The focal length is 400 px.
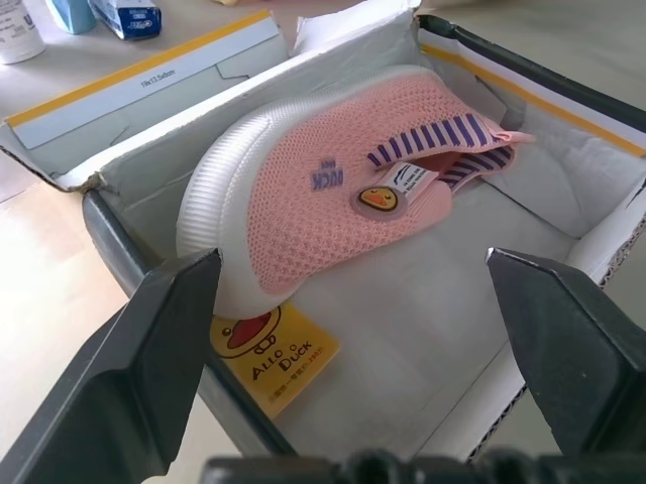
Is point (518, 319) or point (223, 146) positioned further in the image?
point (223, 146)

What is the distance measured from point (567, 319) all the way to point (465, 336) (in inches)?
3.91

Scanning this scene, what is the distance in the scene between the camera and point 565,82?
16.6cm

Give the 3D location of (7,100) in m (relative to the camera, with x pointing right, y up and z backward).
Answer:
(-0.228, 0.104, -0.282)

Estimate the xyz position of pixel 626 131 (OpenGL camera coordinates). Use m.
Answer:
(0.122, 0.045, -0.158)

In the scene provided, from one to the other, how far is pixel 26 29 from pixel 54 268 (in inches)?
9.27

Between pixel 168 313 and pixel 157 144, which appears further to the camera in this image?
pixel 157 144

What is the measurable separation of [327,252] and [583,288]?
0.092 m

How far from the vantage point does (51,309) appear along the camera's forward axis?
18.1 cm

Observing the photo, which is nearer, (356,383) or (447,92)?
(356,383)

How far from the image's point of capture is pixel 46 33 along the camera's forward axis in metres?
0.339

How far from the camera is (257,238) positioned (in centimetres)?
13.2

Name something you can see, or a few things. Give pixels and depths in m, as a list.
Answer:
- shoebox [565, 132]: 0.178 m

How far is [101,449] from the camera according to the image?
5.9 centimetres

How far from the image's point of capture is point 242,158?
0.132 m

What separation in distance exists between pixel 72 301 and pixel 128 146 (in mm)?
90

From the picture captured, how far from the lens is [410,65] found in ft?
0.680

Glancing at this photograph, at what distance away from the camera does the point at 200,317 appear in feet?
0.282
